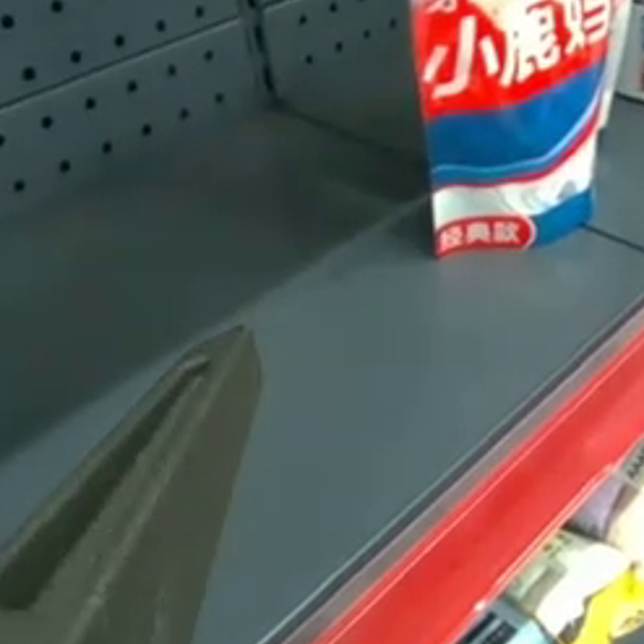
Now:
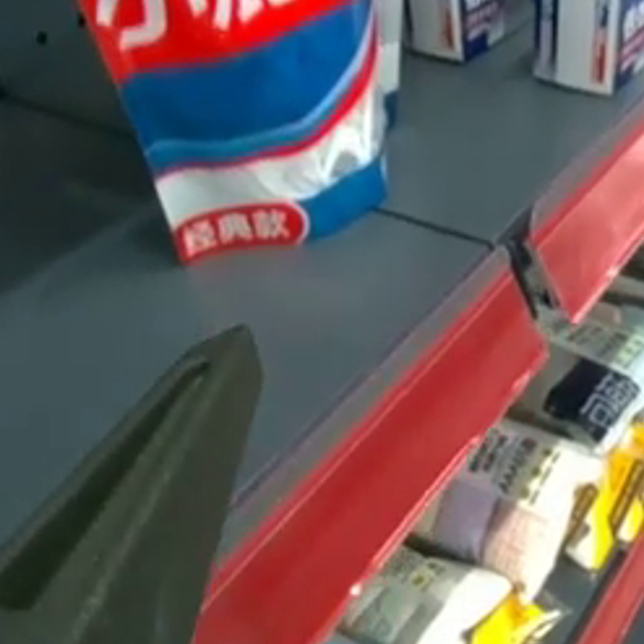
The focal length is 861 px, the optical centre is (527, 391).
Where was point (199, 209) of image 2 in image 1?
[456, 217]
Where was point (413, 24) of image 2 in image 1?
[622, 73]
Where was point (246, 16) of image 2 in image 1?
[521, 77]
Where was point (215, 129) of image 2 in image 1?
[482, 158]
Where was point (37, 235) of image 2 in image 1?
[321, 224]
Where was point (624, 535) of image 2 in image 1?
out of view
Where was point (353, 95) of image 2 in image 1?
[582, 137]
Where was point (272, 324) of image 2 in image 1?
[508, 310]
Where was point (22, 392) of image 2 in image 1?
[324, 343]
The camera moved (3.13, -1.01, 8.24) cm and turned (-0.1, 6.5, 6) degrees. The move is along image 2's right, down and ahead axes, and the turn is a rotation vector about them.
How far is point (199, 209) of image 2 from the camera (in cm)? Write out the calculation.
Match in image 1: (456, 217)
Lens distortion: small
Corrected for the turn = (456, 217) rotated by (0.1, -6.5, -6) degrees = (338, 226)
Parallax in x = 338 - 199 = 139 px
Pixels from centre = 338 - 527 = -189 px
Depth = (focal length · move right - pixels from centre · move ahead) / parallax = (861 · 3.13 - (-189) · 8.24) / 139 = (2694.93 - (-1557.36)) / 139 = 4252.29 / 139 = 30.6 cm
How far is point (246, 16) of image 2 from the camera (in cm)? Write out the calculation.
Match in image 1: (521, 77)
Lens distortion: small
Corrected for the turn = (521, 77) rotated by (0.1, -6.5, -6) degrees = (390, 80)
Parallax in x = 390 - 246 = 144 px
Pixels from centre = 390 - 527 = -137 px
Depth = (focal length · move right - pixels from centre · move ahead) / parallax = (861 · 3.13 - (-137) · 8.24) / 144 = (2694.93 - (-1128.88)) / 144 = 3823.81 / 144 = 26.6 cm
